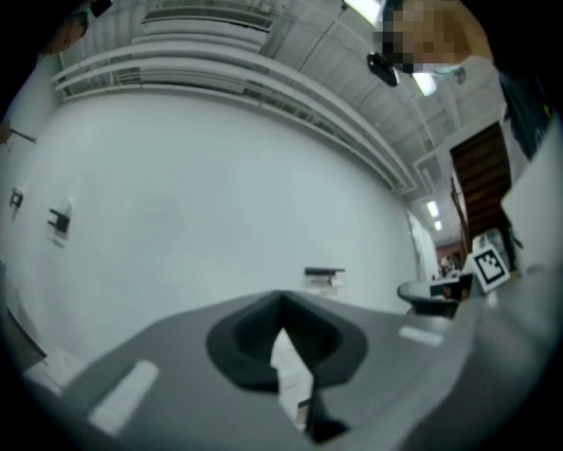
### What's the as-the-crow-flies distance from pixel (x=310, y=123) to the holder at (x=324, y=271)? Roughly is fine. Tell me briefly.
It's about 144 cm.

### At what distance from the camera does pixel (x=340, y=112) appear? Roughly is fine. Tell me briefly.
Pixel (x=340, y=112) sits about 120 cm away.

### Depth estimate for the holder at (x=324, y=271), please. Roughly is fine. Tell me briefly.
It's about 79 cm away.

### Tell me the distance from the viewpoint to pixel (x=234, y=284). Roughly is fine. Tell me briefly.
60 cm from the camera.

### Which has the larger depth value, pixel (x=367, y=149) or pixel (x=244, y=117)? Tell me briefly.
pixel (x=367, y=149)

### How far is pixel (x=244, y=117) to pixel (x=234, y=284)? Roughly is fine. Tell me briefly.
Looks like 136 cm.

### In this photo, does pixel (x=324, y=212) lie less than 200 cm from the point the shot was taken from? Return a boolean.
True

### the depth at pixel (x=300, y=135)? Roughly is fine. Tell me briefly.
That's 129 cm.

